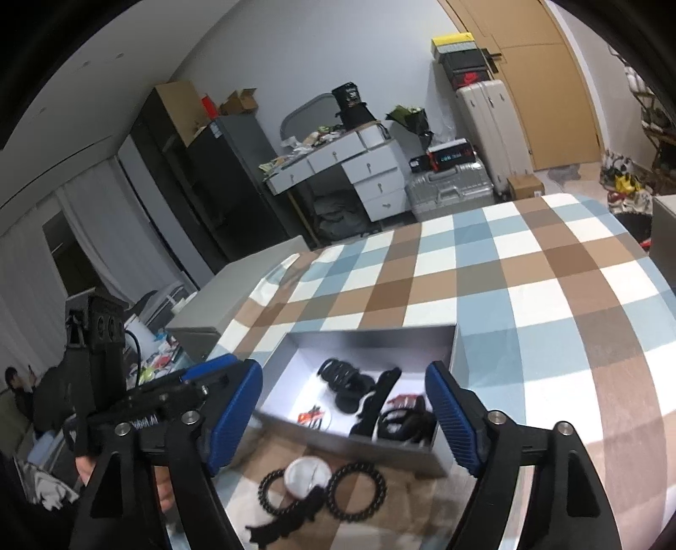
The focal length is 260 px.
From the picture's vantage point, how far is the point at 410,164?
135.4 centimetres

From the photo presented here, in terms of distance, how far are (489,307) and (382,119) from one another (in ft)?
6.381

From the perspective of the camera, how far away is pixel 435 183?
1.236 metres

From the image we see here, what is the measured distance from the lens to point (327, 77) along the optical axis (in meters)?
1.530

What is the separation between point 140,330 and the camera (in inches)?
37.76

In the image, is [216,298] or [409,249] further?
[216,298]

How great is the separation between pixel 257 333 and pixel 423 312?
0.306 metres

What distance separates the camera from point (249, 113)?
1832 millimetres

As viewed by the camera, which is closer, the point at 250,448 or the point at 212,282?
the point at 250,448

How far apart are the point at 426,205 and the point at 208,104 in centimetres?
212.9

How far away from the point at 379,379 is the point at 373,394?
17mm

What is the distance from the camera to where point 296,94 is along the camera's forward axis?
168.0 centimetres

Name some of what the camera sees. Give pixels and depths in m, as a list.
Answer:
- round white badge [306, 473]: 0.186 m

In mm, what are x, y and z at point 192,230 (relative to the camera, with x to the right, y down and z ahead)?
(-1680, -694, 2458)

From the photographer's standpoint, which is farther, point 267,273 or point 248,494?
point 267,273

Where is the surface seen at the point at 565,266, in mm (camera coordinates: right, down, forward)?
(264, -32, 227)

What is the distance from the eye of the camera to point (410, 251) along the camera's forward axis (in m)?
0.434

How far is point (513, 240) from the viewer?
31.6 cm
